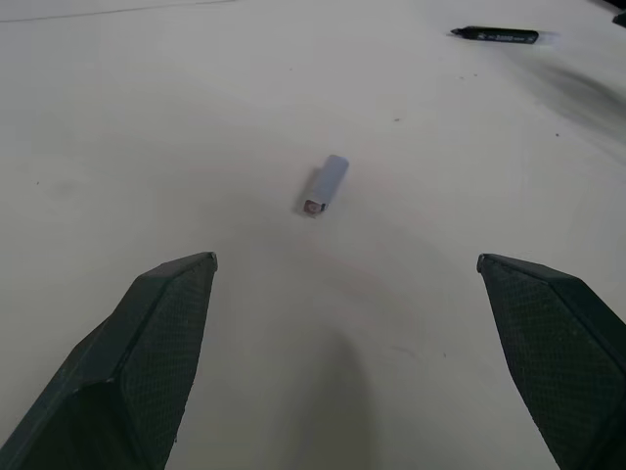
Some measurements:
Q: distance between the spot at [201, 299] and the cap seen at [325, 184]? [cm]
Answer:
8.7
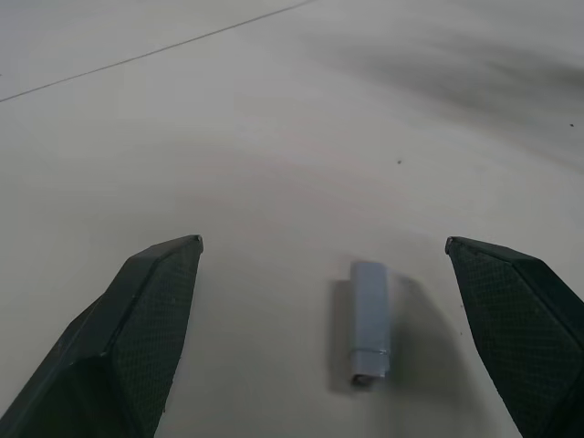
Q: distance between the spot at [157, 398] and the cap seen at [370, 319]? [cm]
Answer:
5.1
